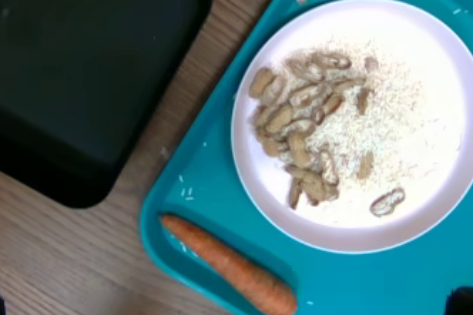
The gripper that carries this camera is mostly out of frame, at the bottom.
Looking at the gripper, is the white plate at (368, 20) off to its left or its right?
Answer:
I'd say right.
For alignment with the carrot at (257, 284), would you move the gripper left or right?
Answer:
The answer is right.
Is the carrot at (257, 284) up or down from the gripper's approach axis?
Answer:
You'd move down.
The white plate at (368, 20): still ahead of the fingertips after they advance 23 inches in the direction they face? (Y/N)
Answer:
N
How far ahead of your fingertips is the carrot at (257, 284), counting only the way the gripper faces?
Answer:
196 millimeters or so.
